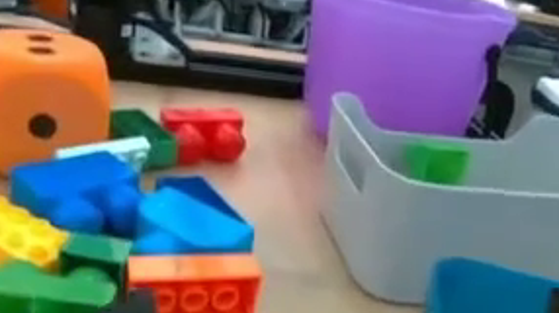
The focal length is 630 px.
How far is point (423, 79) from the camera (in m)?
0.501
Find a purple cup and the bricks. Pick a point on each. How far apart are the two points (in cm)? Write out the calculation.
Purple cup: at (411, 45), depth ~ 48.4 cm
Bricks: at (81, 222), depth ~ 34.2 cm
Offset in the image plane ~ 24.4 cm
Depth offset = 48.4 - 34.2 = 14.2 cm
Distance = sqrt(offset in the image plane**2 + depth offset**2) = sqrt(24.4**2 + 14.2**2) = 28.2 cm
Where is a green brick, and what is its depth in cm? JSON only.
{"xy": [434, 161], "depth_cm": 42.0}
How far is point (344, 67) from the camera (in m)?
0.513
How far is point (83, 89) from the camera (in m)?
0.395
